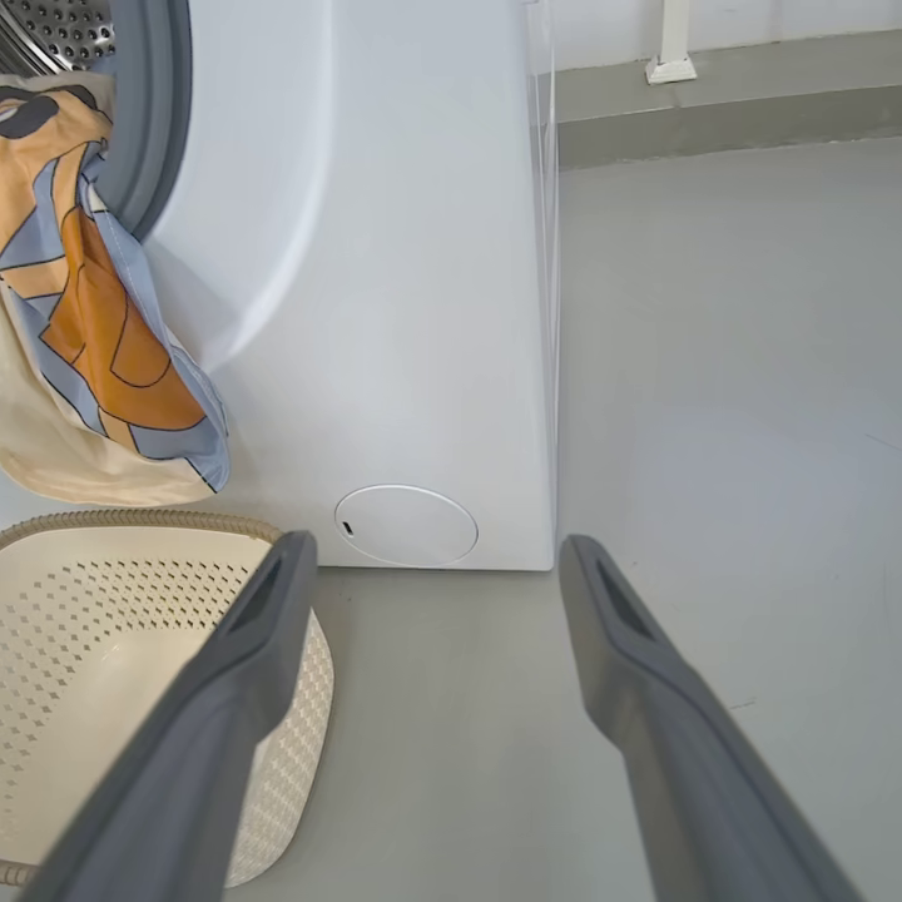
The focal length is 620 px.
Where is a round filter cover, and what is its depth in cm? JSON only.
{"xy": [407, 524], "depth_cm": 43.6}
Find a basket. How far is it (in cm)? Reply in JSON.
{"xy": [30, 702], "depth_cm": 46.6}
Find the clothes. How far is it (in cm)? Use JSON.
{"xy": [68, 313], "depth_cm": 31.8}
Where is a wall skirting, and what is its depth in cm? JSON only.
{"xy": [870, 87], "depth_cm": 82.0}
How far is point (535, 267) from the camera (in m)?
0.276
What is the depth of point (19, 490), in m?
0.483
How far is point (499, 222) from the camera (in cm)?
26.1
